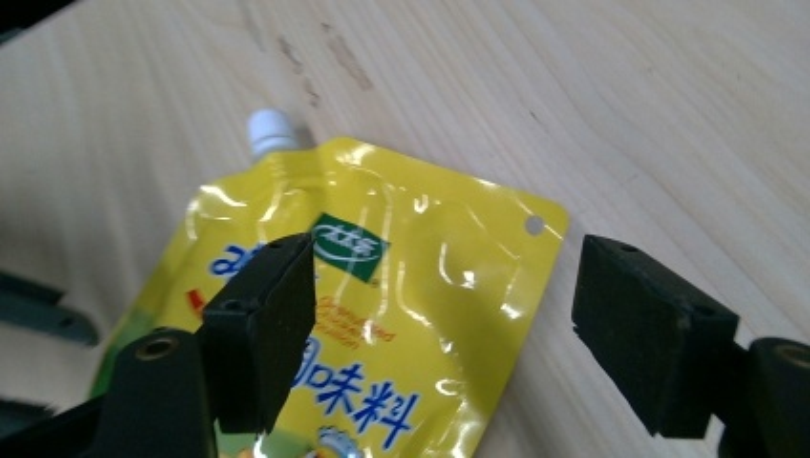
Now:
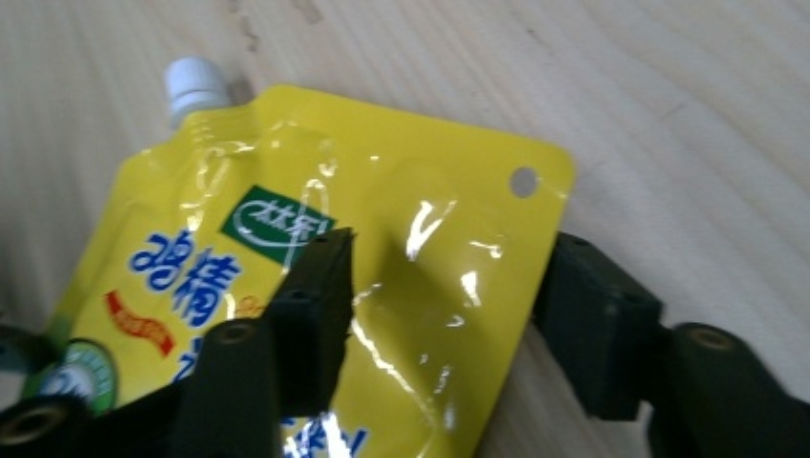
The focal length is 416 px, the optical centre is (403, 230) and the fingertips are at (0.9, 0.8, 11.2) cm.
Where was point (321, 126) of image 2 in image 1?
[377, 172]
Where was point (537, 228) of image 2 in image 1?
[543, 259]
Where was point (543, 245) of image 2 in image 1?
[545, 273]
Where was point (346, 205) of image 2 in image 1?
[399, 232]
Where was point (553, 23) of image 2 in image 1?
[548, 110]
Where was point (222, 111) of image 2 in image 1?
[294, 153]
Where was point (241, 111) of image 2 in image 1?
[310, 154]
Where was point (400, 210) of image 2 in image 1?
[441, 239]
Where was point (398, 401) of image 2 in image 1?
[441, 372]
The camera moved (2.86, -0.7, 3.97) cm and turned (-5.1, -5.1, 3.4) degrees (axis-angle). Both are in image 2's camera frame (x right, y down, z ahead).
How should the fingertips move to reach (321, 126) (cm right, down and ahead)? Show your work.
Same point in image 1: (377, 172)
Lens distortion: small
With the camera's turn undone = (377, 172) rotated by (5.1, 5.1, -3.4) degrees = (409, 134)
Shift in x = 409 - 321 = 88 px
Pixels from centre = 409 - 403 = 6 px
Depth = (focal length * move right - pixels from centre * move ahead) / shift = (416 * 2.86 - 6 * 3.97) / 88 = (1189.76 - 23.82) / 88 = 1165.94 / 88 = 13.2 cm
Right of the camera = (x - centre x) * depth / focal length = (321 - 403) * 13.2 / 416 = -2.6 cm
Down from the camera = (y - centre y) * depth / focal length = (126 - 230) * 13.2 / 416 = -3.3 cm
Offset = (right, down, depth) - fingertips = (-2.6, -3.3, 13.2) - (0.9, 0.8, 11.2) = (-3.5, -4.1, 2.0) cm
Between the fingers? no
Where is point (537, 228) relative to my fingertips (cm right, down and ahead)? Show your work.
Same point in image 1: (543, 259)
Lens distortion: small
With the camera's turn undone = (543, 259) rotated by (5.1, 5.1, -3.4) degrees = (586, 213)
Shift in x = 586 - 537 = 49 px
Pixels from centre = 586 - 403 = 183 px
Depth = (focal length * move right - pixels from centre * move ahead) / shift = (416 * 2.86 - 183 * 3.97) / 49 = (1189.76 - 726.51) / 49 = 463.25 / 49 = 9.5 cm
Right of the camera = (x - centre x) * depth / focal length = (537 - 403) * 9.5 / 416 = 3.1 cm
Down from the camera = (y - centre y) * depth / focal length = (228 - 230) * 9.5 / 416 = 0.0 cm
Offset = (right, down, depth) - fingertips = (3.1, 0.0, 9.5) - (0.9, 0.8, 11.2) = (2.2, -0.8, -1.7) cm
Between the fingers? maybe
